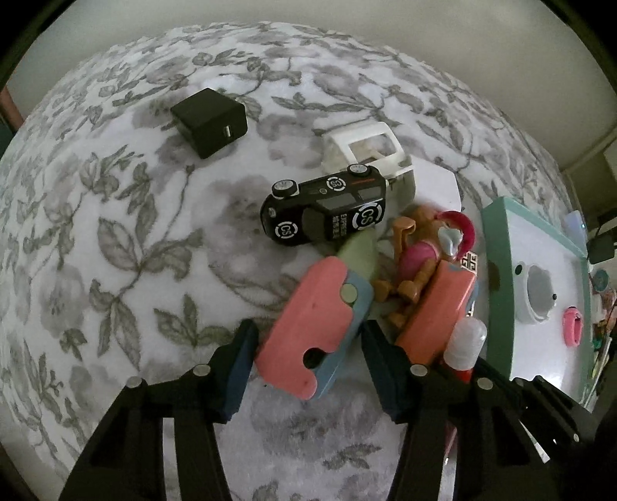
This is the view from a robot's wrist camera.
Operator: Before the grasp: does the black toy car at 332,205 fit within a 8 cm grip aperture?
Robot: Yep
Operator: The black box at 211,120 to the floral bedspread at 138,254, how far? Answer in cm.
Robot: 9.8
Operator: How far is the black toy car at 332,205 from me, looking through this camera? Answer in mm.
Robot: 113
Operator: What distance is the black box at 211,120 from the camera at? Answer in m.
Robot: 0.123
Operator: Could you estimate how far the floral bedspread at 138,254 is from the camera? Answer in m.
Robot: 0.123
